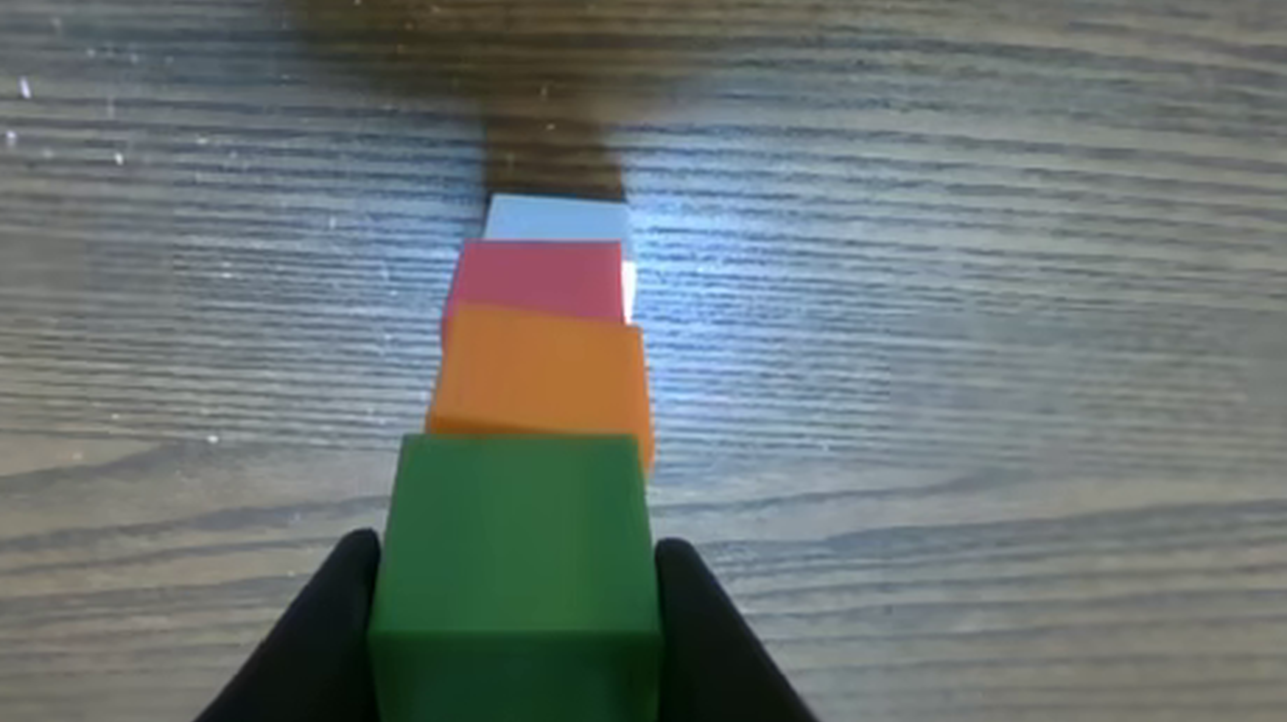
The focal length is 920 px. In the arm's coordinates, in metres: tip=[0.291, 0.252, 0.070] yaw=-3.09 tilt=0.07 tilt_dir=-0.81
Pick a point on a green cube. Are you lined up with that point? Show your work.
Green cube: at (516, 622)
Where the gripper would land: (530, 573)
Error right in the image ≈ 0.000 m
Error up in the image ≈ 0.011 m, after correcting for the viewing angle (in raw pixels, the point is below the landing spot)
Image right, in the arm's axes = (cos(yaw), sin(yaw)) = (cos(-3.09), sin(-3.09)) = (-0.999, -0.052)
Image up, in the arm's axes = (-sin(yaw), cos(yaw)) = (0.052, -0.999)
Move = error right * image right + error up * image up = 0.000 * (-0.999, -0.052) + 0.011 * (0.052, -0.999) = (0.001, -0.011) m
Target = tip + move = (0.291, 0.252) + (0.001, -0.011) = (0.292, 0.241) m
Length of the move = sqrt(0.001^2 + (-0.011)^2) = 0.011 m
Lined up (within 0.02 m)? 0.011 < 0.02, so yes
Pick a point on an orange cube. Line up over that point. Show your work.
Orange cube: at (541, 376)
Where the gripper would land: (530, 573)
Error right in the image ≈ 0.000 m
Error up in the image ≈ 0.012 m
Image right, in the arm's axes = (cos(yaw), sin(yaw)) = (cos(-3.09), sin(-3.09)) = (-0.999, -0.052)
Image up, in the arm's axes = (-sin(yaw), cos(yaw)) = (0.052, -0.999)
Move = error right * image right + error up * image up = 0.000 * (-0.999, -0.052) + 0.012 * (0.052, -0.999) = (0.001, -0.012) m
Target = tip + move = (0.291, 0.252) + (0.001, -0.012) = (0.292, 0.240) m
Length of the move = sqrt(0.001^2 + (-0.012)^2) = 0.012 m
Lined up before moving (within 0.02 m)? 0.012 < 0.02, so yes
